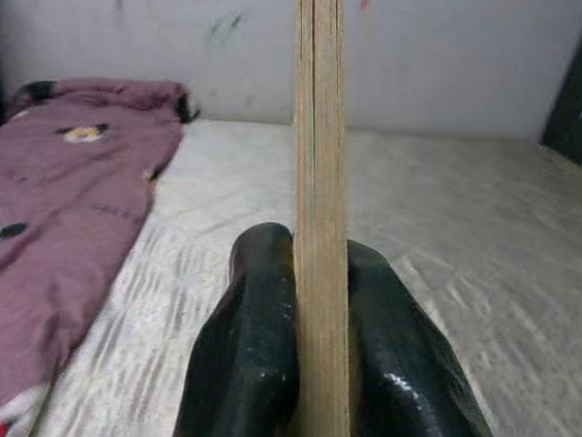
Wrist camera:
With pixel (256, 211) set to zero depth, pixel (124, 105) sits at 36.1 centimeters.
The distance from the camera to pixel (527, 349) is 59.2 centimeters.
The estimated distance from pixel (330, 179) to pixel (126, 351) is 52.5 centimeters.
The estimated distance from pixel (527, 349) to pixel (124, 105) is 115.7 centimeters.
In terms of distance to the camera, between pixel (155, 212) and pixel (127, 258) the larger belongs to pixel (155, 212).
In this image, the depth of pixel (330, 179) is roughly 7.1 centimeters.
